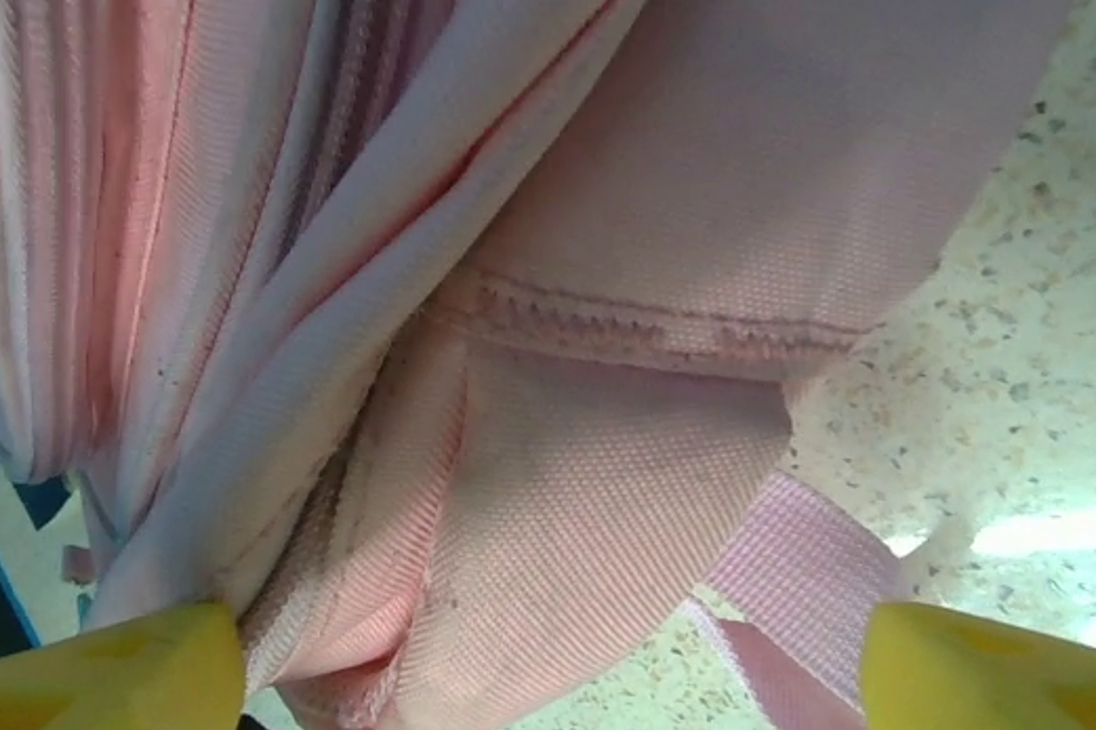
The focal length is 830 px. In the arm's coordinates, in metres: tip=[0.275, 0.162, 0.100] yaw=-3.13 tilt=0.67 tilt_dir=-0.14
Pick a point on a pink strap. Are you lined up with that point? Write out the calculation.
Pink strap: pixel (798, 594)
Spot straight below the gripper: (554, 640)
Offset right in the picture ≈ 0.009 m
Offset up in the picture ≈ -0.023 m (measured parallel to the ground, though from here the point appears above the landing spot)
Picture right, in the arm's axes = (cos(yaw), sin(yaw)) = (cos(-3.13), sin(-3.13)) = (-1.000, -0.012)
Picture up, in the arm's axes = (-sin(yaw), cos(yaw)) = (0.012, -1.000)
Move = offset right · picture right + offset up · picture up = 0.009 · (-1.000, -0.012) + (-0.023) · (0.012, -1.000) = (-0.009, 0.023) m
Goal = tip + move = (0.275, 0.162) + (-0.009, 0.023) = (0.266, 0.185) m
Length of the move = √((-0.009)² + 0.023²) = 0.025 m
Lined up (within 0.02 m)? 0.025 ≥ 0.02, so no
